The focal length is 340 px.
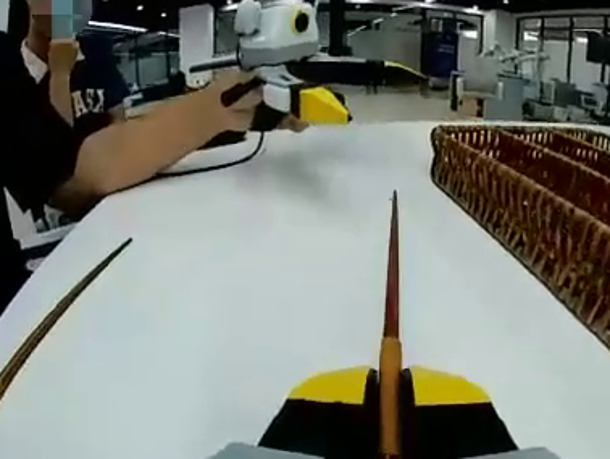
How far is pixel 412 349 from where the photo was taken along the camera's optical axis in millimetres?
142

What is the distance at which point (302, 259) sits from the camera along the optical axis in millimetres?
221

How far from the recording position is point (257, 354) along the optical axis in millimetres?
152

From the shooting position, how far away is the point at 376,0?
488.9cm

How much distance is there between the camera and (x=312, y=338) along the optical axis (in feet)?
0.518

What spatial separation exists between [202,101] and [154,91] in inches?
85.07

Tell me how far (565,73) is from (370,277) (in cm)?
630.3

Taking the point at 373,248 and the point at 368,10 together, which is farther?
the point at 368,10

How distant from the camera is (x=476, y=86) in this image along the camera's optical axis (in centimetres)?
387.3

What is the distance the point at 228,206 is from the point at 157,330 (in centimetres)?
16.2

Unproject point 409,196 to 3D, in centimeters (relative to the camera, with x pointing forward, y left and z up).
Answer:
(29.4, -9.2, 3.0)

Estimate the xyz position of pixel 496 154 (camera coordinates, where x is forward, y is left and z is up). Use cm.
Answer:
(32.2, -20.4, 8.2)

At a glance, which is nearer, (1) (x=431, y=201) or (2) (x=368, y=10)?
(1) (x=431, y=201)

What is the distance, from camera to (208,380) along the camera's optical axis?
0.458 feet

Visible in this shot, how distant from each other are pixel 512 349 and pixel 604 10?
646.1 centimetres

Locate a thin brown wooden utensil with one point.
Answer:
(392, 262)

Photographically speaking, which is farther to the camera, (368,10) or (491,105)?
(368,10)

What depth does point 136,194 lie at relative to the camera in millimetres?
377
